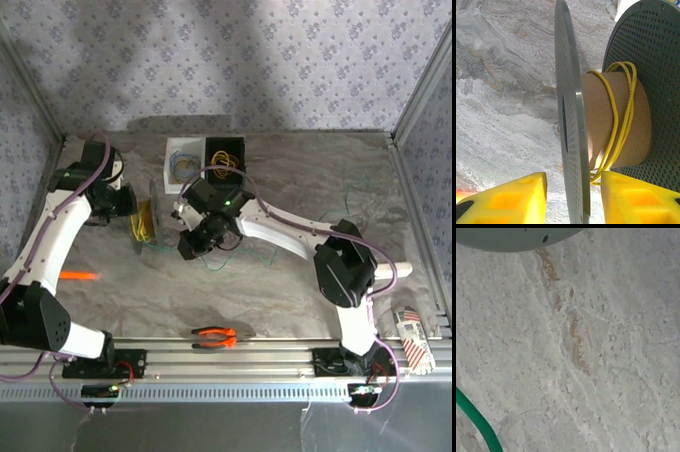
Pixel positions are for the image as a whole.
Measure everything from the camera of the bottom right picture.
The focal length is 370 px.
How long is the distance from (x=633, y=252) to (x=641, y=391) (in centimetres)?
7.0

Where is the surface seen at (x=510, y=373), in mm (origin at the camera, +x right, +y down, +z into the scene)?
(-35, 21, 224)

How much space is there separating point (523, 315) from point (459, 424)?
0.091 metres

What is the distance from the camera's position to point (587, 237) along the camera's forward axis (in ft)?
0.653

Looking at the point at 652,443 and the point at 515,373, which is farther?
the point at 515,373

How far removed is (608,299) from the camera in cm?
19.7

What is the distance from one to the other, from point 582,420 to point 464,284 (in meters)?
0.114

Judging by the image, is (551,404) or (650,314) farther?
(551,404)

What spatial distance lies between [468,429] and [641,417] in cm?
11.6

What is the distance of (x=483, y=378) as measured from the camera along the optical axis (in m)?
0.233

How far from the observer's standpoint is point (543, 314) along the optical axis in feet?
0.697

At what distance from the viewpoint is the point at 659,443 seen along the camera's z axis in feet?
0.625

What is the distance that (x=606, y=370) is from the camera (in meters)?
0.199

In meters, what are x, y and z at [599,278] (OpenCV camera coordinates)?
(0.016, -0.032, 0.198)

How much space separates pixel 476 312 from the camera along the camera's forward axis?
0.759ft

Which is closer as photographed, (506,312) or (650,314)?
(650,314)

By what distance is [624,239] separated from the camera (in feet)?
0.629

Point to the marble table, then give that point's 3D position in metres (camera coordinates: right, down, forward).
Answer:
(641, 367), at (0.036, 0.014, 0.192)
